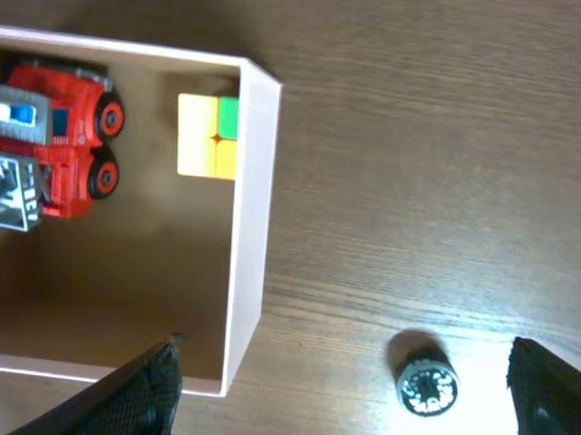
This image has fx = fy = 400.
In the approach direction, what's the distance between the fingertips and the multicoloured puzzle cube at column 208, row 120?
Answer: about 17.7 centimeters
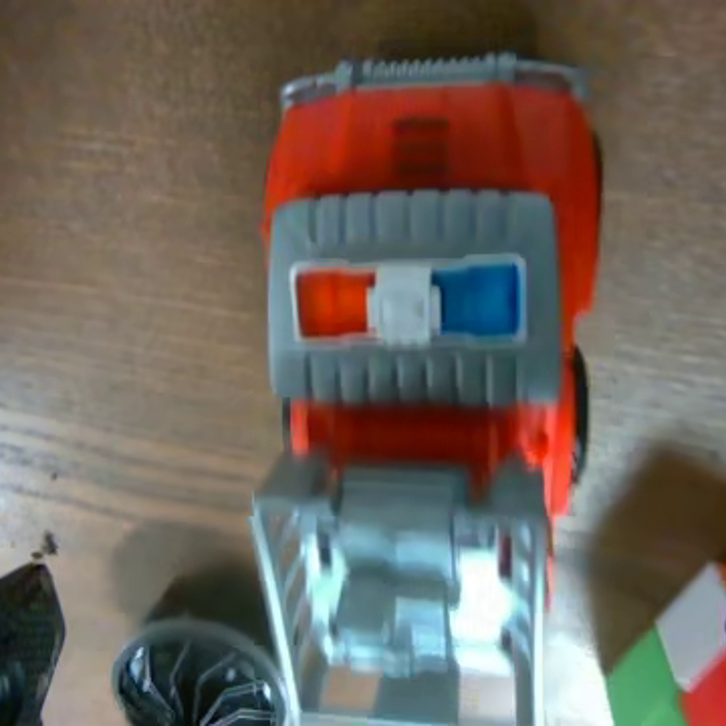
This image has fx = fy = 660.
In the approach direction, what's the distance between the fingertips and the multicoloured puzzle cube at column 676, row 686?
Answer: about 4.3 centimeters
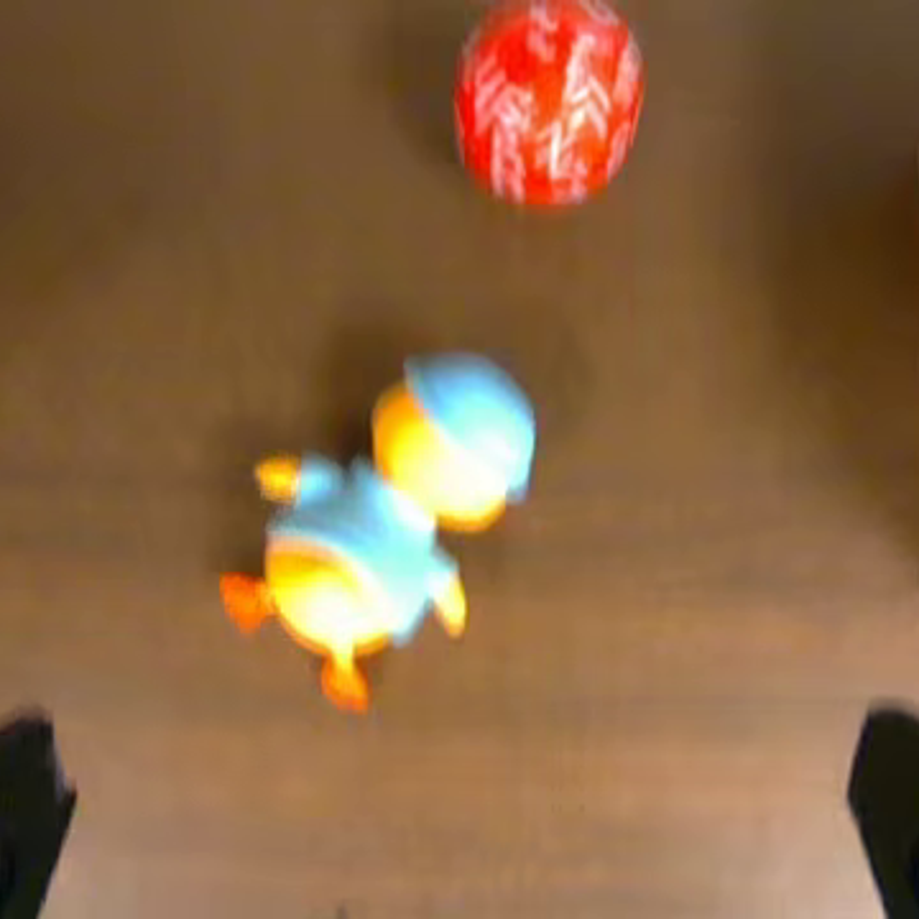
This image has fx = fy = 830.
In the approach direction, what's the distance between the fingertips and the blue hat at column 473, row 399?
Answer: about 17.7 centimeters
